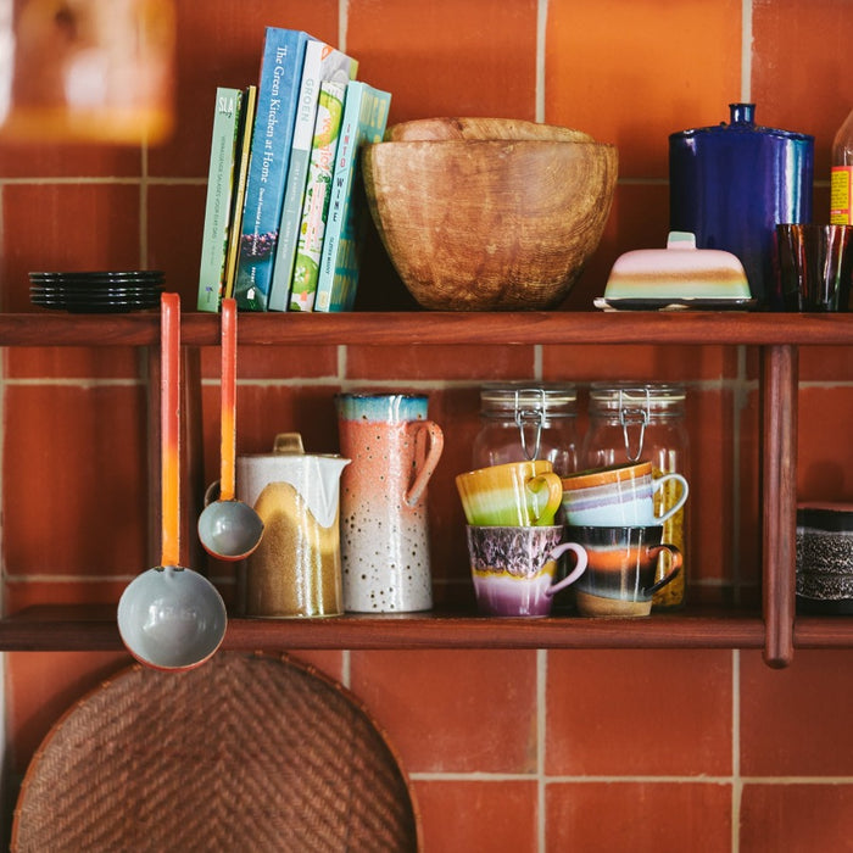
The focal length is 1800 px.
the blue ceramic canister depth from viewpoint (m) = 1.67
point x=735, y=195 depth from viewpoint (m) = 1.67
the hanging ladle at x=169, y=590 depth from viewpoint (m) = 1.55
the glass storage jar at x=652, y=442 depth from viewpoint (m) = 1.73
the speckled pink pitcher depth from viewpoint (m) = 1.69
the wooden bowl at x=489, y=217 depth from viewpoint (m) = 1.61
